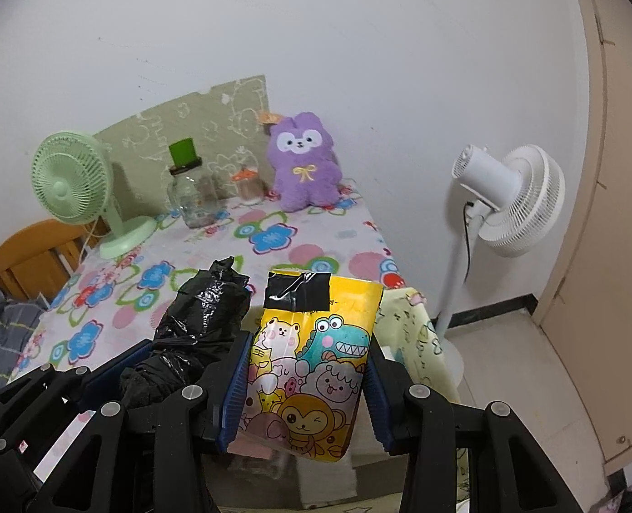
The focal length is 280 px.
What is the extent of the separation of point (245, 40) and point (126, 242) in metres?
0.532

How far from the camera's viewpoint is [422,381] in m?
0.163

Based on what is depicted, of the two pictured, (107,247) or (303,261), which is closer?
(303,261)

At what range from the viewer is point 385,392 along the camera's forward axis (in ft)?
0.254

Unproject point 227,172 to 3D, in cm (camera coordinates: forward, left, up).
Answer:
(64.3, 21.4, 20.9)

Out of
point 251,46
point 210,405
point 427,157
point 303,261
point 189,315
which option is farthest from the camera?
point 427,157

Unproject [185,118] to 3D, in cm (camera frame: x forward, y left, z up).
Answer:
(55.2, 30.4, 33.0)

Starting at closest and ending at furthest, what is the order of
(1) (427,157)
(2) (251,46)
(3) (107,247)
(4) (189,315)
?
(4) (189,315), (2) (251,46), (3) (107,247), (1) (427,157)

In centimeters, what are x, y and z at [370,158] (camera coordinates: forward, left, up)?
(65.6, -13.5, 24.3)

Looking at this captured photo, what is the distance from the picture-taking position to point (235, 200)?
0.646 m

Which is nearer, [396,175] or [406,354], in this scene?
[406,354]

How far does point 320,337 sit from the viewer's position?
103 millimetres

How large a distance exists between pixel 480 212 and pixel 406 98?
32.1 centimetres

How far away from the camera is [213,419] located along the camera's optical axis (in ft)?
0.216

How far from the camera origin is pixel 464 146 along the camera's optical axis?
641 mm

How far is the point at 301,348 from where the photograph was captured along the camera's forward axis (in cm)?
10.3

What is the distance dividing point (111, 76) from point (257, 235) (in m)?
0.576

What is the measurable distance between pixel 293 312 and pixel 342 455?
6.2 cm

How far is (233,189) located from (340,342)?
641 millimetres

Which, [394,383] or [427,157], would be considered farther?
[427,157]

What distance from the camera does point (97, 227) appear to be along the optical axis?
25.05 inches

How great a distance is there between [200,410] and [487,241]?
0.677 meters

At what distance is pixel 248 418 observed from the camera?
9.7cm
